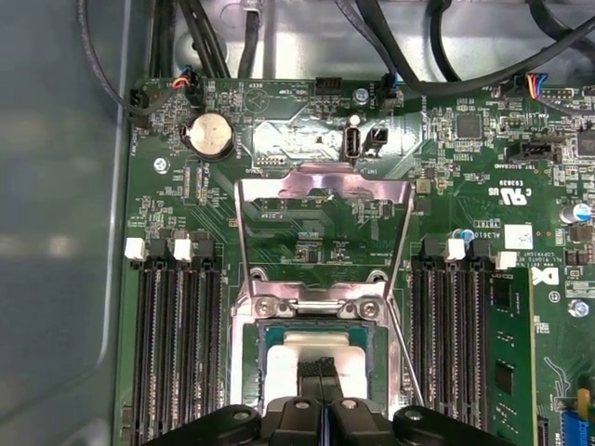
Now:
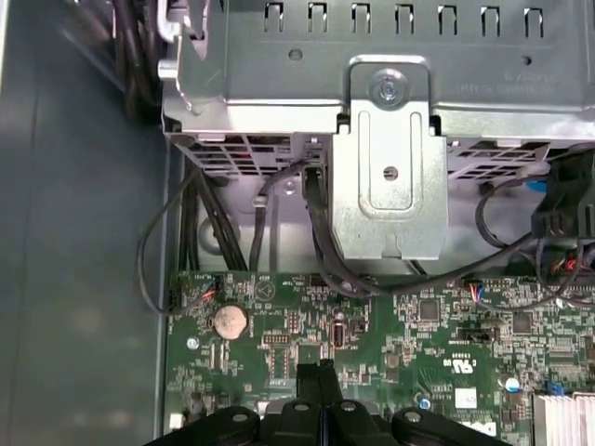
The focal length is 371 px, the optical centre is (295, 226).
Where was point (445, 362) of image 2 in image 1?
[491, 191]
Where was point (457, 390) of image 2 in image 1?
[507, 227]
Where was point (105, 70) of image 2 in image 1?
out of view
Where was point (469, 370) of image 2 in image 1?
[523, 201]
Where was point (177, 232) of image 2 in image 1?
[147, 45]
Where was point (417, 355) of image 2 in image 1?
[455, 181]
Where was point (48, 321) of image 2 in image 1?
out of view
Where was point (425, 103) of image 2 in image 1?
out of view
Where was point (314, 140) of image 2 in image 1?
out of view
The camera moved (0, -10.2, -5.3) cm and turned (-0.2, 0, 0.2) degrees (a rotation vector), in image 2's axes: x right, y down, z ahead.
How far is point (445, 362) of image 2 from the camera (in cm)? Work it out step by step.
Match in image 1: (491, 191)
Lens distortion: small
With the camera's turn undone = (491, 191) rotated by (0.2, 0, -0.2) degrees = (491, 189)
Parallax in y = 189 - 362 = -173 px
Pixels from centre = 189 - 226 = -37 px
Depth = (focal length * move down - pixels from centre * move ahead) / parallax = (371 * (-10.2) - (-37) * (-5.3)) / (-173) = (-3784.2 - 196.1) / (-173) = -3980.3 / (-173) = 23.0 cm
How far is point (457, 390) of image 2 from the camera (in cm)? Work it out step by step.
Match in image 1: (507, 227)
Lens distortion: small
With the camera's turn undone = (507, 227) rotated by (0.2, 0, -0.2) degrees = (507, 225)
Parallax in y = 225 - 390 = -165 px
Pixels from centre = 225 - 226 = -1 px
Depth = (focal length * move down - pixels from centre * move ahead) / parallax = (371 * (-10.2) - (-1) * (-5.3)) / (-165) = (-3784.2 - 5.3) / (-165) = -3789.5 / (-165) = 23.0 cm
